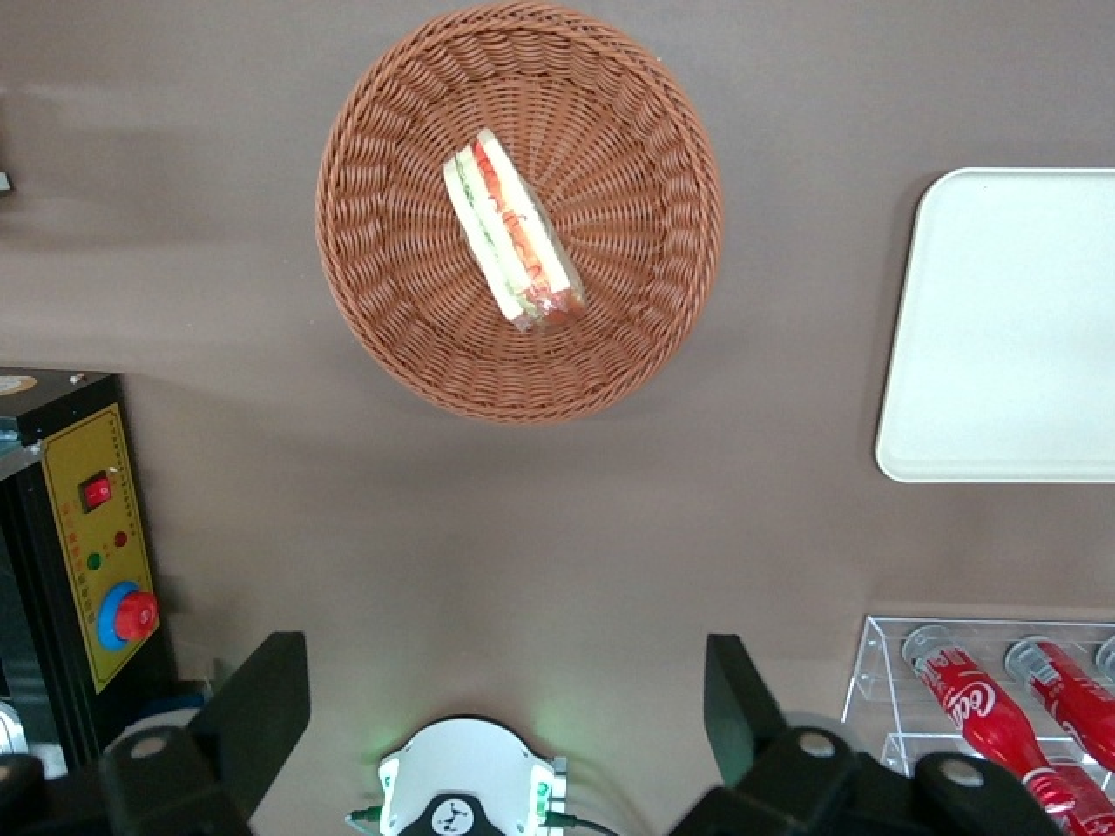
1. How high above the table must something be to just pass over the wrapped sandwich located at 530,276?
Its top is 13.3 cm up.
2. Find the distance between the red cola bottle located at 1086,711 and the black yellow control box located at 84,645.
That's roughly 86.3 cm.
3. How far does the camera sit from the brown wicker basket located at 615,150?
50.4 cm from the camera.
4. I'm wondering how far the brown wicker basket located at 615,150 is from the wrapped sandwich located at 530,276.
Somewhere around 14.5 cm.
